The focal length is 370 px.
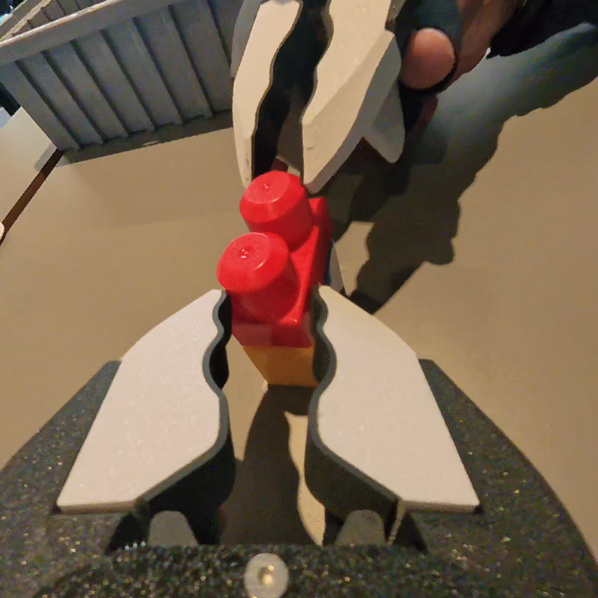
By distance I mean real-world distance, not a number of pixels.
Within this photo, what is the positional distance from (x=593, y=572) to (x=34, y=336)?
11.67 inches

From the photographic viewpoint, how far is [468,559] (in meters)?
0.054

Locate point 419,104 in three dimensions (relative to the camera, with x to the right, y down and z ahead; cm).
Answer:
(5.5, -9.1, 19.0)

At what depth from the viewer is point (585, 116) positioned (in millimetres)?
242

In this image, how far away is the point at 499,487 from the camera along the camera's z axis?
6.5 cm

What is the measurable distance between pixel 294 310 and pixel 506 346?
3.94 inches

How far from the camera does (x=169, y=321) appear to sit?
0.104 metres

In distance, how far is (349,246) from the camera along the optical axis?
225mm

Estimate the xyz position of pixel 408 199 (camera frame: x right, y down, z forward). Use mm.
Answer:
(64, -58, 237)

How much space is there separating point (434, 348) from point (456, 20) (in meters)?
0.133

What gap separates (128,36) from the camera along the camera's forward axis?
0.313 m

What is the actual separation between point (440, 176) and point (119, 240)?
23.3 cm

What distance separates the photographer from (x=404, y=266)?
207mm

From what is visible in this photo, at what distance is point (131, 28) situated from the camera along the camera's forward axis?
1.001 ft

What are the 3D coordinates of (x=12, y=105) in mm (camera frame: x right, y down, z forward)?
(-1546, -1022, 1954)

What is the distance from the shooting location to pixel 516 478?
0.067 meters

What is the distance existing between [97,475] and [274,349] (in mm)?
92
